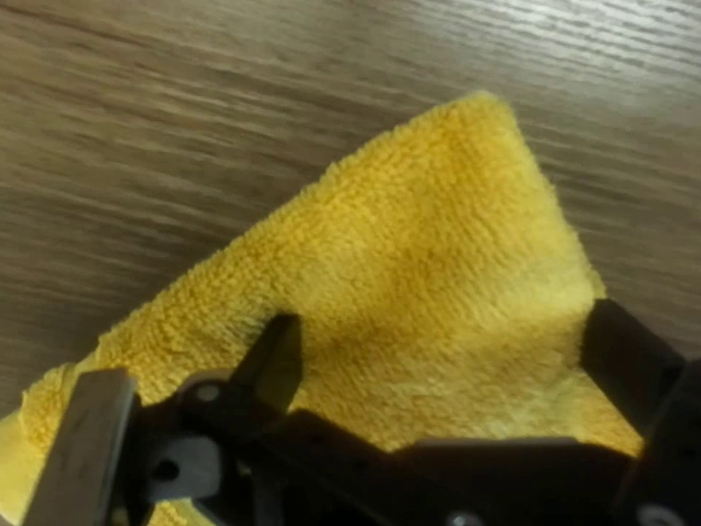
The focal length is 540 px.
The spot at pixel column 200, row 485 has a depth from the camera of 4 inches.
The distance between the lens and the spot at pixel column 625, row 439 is 6 inches.
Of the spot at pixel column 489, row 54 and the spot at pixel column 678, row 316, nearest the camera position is the spot at pixel column 489, row 54.
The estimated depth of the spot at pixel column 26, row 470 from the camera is 6 inches.
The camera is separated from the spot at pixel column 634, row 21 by 6 inches.
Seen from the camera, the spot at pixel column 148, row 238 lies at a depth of 6 inches.
